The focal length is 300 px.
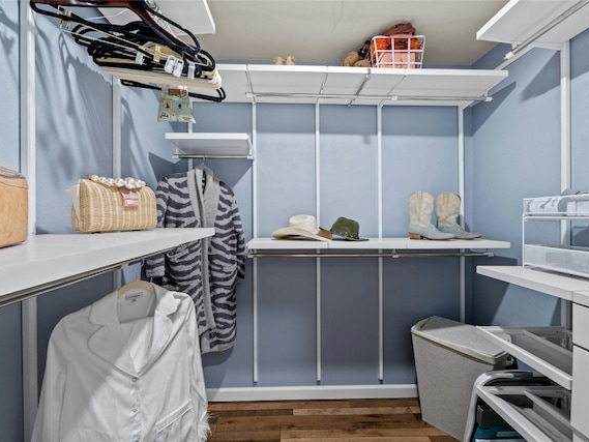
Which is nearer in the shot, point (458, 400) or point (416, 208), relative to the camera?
point (458, 400)

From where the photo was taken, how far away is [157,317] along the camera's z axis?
970 mm

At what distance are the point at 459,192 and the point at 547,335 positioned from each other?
3.71ft

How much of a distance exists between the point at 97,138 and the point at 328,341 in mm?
1842

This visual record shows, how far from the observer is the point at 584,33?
134 centimetres

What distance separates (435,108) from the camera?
2.15 metres

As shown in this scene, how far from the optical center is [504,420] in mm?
1319

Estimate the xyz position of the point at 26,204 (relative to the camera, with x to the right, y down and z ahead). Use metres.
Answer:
(-0.55, -0.03, 0.62)

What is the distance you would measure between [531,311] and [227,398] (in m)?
1.97

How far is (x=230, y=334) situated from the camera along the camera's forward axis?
6.39ft

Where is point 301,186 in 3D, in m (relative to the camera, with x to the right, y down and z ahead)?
(0.05, -0.25, 2.15)

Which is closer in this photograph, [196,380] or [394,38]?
[196,380]

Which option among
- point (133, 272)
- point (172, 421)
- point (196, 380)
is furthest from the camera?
point (133, 272)

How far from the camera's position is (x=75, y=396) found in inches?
30.7

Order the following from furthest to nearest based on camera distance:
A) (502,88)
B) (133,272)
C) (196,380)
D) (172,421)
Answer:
(502,88), (133,272), (196,380), (172,421)

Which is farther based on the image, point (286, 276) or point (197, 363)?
point (286, 276)

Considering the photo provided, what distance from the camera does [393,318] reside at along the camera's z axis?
217 cm

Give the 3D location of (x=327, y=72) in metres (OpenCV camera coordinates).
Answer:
(0.18, -0.80, 1.62)

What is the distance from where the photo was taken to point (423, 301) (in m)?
2.17

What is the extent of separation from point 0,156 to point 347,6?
5.25 ft

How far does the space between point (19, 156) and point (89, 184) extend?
8.5 inches

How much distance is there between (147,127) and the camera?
1687mm

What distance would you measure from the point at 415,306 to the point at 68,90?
89.8 inches
